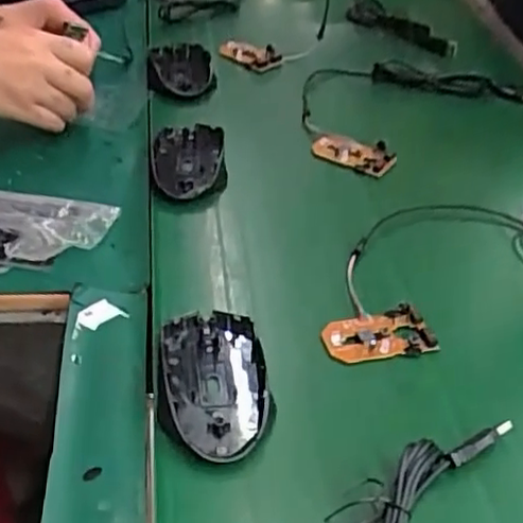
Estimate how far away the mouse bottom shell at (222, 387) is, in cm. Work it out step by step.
Edge pixels: (214, 310), (214, 464)
Actual size: about 9.2 cm
Size in pixels = 464 - 310 = 154 px
Focal length: about 700 px
Depth = focal length * actual size / size in pixels = 700 * 9.2 / 154 = 41.8 cm
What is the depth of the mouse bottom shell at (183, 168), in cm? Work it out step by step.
Edge pixels: (187, 126), (187, 202)
Actual size: about 6.5 cm
Size in pixels = 202 - 126 = 76 px
Depth = focal length * actual size / size in pixels = 700 * 6.5 / 76 = 59.9 cm
